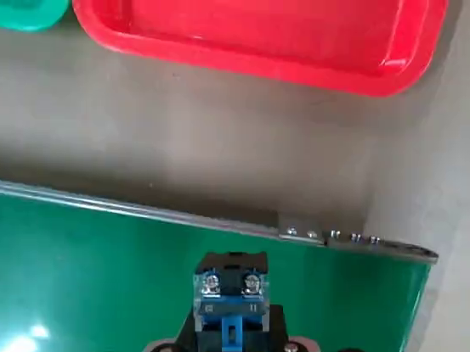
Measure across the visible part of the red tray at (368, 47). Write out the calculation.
Real size ≈ 23.5 cm
Opposite edges: (110, 47), (434, 47)
Apparent size = 434 − 110 = 324 px
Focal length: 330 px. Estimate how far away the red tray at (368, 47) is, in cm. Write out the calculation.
Depth = focal length × real size ÷ apparent size = 330 × 23.5 ÷ 324 = 23.9 cm
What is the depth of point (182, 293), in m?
0.245
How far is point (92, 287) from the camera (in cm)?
24.7
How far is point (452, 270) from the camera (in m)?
0.303
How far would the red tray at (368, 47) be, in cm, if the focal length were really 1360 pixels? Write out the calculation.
Depth = focal length × real size ÷ apparent size = 1360 × 23.5 ÷ 324 = 98.6 cm
